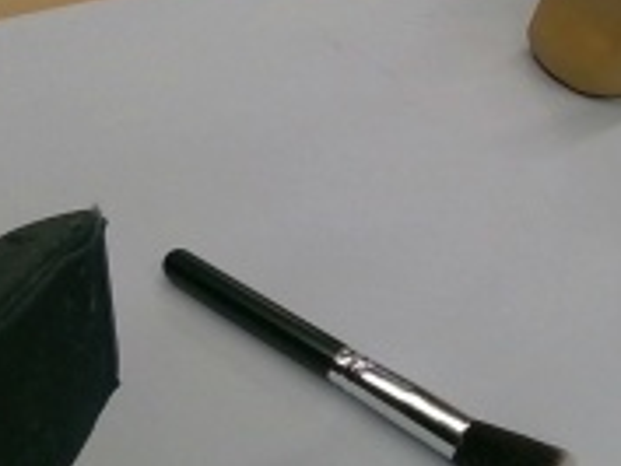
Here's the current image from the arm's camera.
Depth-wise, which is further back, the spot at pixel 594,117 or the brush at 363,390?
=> spot at pixel 594,117
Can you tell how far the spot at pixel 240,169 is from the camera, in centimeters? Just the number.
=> 31.9
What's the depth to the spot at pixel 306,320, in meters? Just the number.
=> 0.252
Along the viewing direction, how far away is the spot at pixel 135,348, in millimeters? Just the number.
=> 253
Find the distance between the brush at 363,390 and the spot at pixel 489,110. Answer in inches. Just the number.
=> 6.9
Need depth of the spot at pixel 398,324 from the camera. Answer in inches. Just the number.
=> 10.3
